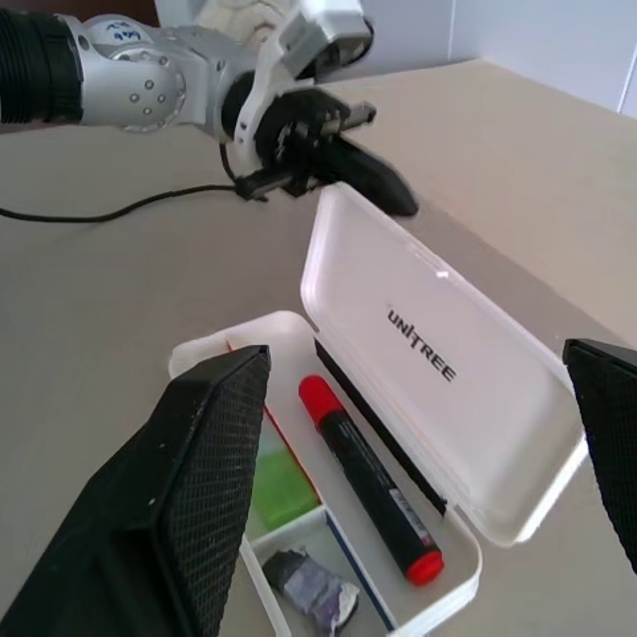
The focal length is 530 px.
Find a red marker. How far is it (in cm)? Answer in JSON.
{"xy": [409, 543], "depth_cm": 22.5}
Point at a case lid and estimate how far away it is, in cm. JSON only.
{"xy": [471, 394], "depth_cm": 23.1}
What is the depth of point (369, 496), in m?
0.248
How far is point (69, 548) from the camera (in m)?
0.056
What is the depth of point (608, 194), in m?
0.517
